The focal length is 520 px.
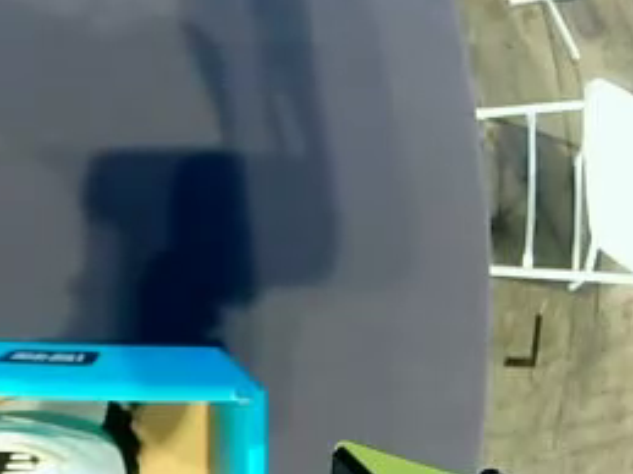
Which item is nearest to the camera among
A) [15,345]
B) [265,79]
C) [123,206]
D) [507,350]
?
[15,345]

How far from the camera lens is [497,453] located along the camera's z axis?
1345 millimetres

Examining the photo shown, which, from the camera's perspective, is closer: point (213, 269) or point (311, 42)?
point (213, 269)

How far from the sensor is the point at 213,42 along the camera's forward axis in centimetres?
38.0

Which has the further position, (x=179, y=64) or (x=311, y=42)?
(x=311, y=42)

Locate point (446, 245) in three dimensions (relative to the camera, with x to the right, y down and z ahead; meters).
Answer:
(0.110, 0.006, 0.425)

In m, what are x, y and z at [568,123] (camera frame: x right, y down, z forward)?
(0.859, -0.362, 1.542)

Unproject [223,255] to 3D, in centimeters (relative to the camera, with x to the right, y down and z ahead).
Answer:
(-6.6, 1.3, 36.6)

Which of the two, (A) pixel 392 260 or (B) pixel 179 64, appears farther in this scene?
(A) pixel 392 260

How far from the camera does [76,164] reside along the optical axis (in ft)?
1.112

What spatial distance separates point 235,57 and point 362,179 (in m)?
0.136

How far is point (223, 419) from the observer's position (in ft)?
0.985

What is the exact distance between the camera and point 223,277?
1.195 feet

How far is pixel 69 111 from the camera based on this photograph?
1.119 ft

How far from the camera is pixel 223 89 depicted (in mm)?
378

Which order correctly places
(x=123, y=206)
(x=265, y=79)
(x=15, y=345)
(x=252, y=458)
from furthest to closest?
1. (x=265, y=79)
2. (x=123, y=206)
3. (x=15, y=345)
4. (x=252, y=458)

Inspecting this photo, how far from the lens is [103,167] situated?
13.57 inches

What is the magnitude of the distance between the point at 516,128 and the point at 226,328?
1335mm

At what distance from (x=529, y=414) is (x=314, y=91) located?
1343mm

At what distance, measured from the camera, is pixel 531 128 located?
4.498 ft

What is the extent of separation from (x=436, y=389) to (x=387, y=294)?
3.64 inches

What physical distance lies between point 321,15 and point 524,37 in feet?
4.539

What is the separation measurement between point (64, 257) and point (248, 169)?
0.148 metres
